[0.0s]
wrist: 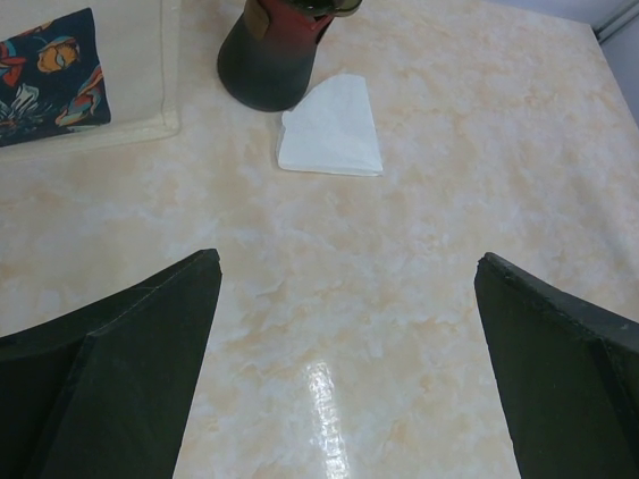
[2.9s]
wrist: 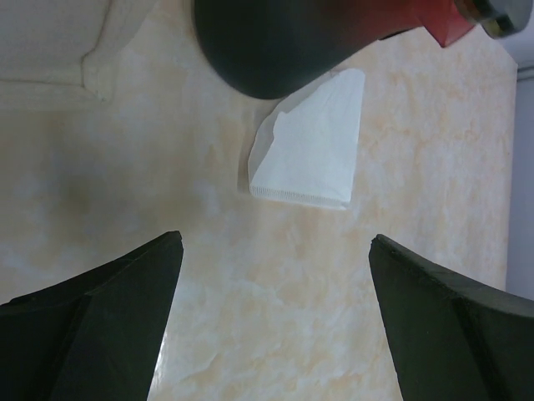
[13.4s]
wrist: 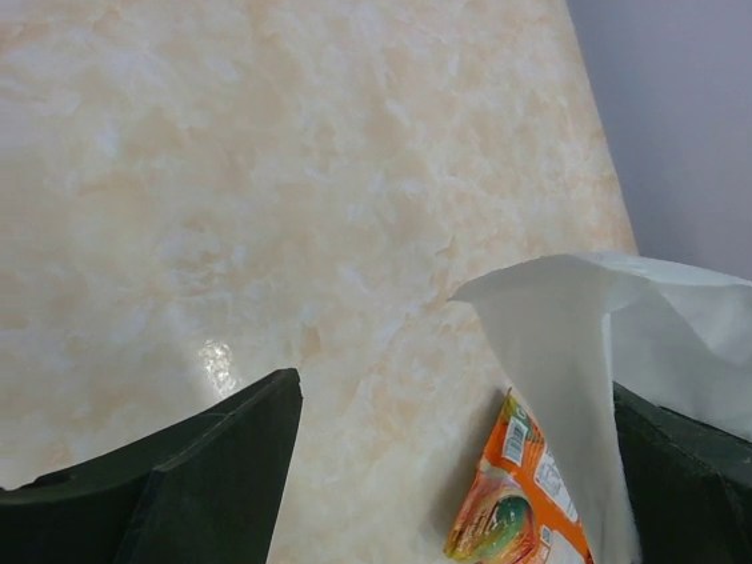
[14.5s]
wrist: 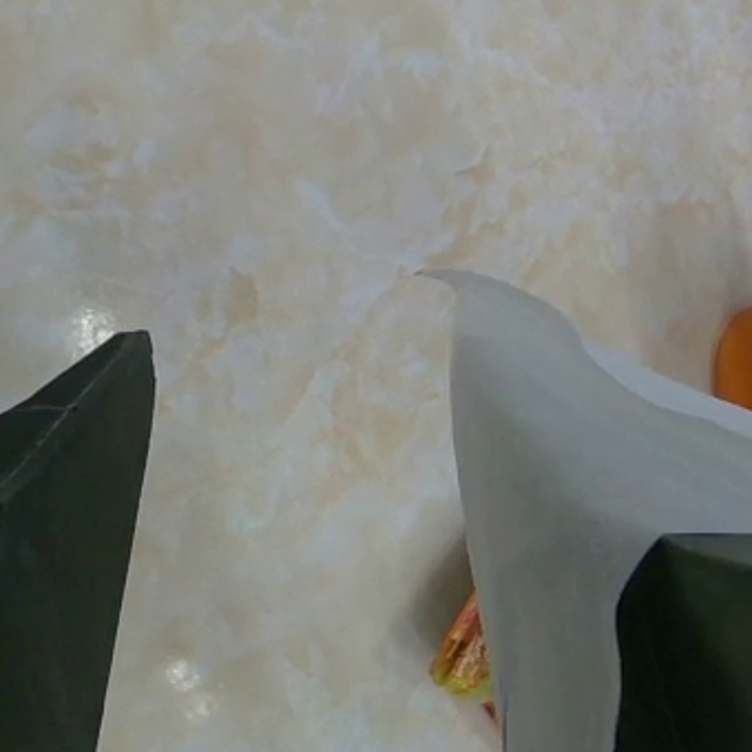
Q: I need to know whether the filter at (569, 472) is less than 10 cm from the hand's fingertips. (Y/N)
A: Y.
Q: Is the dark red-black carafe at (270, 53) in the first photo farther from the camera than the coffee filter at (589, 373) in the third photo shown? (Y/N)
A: Y.
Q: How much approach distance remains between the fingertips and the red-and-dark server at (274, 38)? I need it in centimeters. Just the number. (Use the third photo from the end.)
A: 8.5
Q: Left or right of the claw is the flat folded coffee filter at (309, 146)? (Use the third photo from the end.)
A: right
